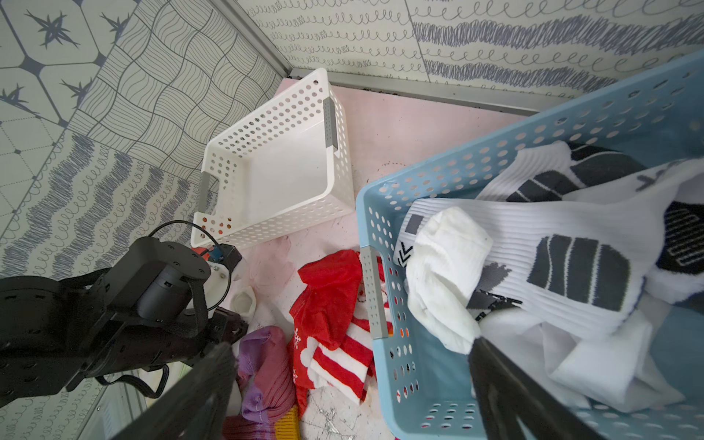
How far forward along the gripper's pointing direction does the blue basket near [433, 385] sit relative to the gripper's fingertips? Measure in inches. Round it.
3 in
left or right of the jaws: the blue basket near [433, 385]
Right
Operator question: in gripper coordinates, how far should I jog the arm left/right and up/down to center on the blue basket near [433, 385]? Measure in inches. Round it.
3 in to the right, 6 in down
